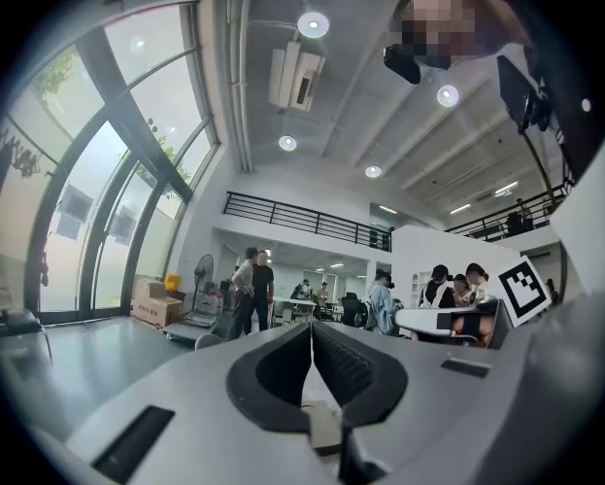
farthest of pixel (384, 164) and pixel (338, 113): Pixel (384, 164)
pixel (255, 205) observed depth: 4.5 meters
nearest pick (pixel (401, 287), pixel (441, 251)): Pixel (441, 251)
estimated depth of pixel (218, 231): 4.3 meters
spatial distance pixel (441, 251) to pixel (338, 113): 4.8 meters
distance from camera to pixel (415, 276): 3.6 meters
